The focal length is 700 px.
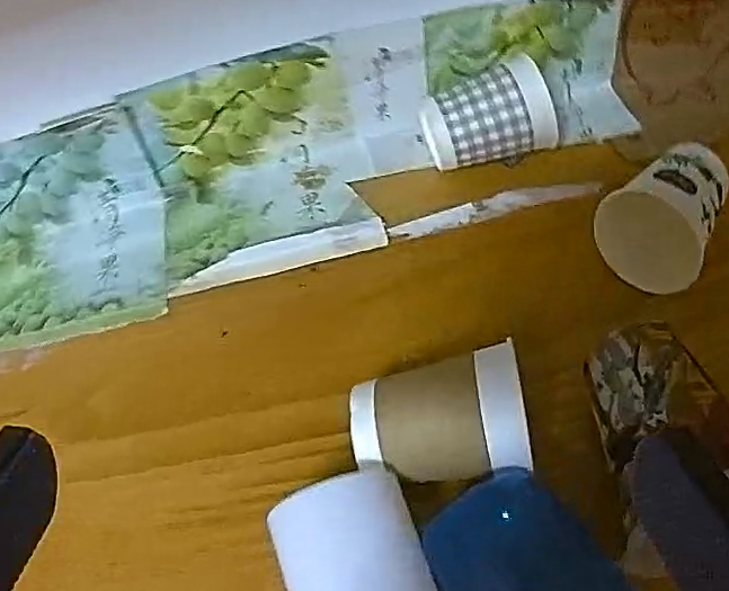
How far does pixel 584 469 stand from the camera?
0.351 meters

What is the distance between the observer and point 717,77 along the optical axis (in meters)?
0.528

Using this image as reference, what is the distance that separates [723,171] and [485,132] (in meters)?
0.165

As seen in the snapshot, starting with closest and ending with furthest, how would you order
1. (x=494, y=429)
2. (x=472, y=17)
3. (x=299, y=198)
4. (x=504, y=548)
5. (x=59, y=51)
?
(x=504, y=548) < (x=494, y=429) < (x=59, y=51) < (x=472, y=17) < (x=299, y=198)

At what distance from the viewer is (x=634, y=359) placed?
1.054ft

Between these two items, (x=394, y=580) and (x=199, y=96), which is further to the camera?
(x=199, y=96)

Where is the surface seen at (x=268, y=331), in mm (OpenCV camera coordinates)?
(-60, 23, 432)

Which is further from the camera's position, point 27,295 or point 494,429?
point 27,295

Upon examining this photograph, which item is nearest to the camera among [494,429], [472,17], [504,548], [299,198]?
[504,548]

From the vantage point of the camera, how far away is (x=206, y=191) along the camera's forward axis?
0.513 metres

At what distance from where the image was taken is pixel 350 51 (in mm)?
454

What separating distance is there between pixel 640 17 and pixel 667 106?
7.7 centimetres

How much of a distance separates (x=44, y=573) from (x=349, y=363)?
0.221m

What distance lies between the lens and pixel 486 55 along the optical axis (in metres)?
0.480

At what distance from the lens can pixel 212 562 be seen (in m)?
0.344

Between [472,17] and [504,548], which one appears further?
[472,17]

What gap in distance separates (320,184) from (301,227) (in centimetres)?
4.5

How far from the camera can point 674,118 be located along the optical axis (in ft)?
1.640

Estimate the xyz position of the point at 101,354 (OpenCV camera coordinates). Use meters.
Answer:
(-0.173, 0.041, 0.435)

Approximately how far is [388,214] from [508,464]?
221mm

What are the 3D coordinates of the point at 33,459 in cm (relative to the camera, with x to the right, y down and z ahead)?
(-5.2, 2.7, 10.0)

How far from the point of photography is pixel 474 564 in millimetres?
281

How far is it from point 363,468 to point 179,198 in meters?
0.282
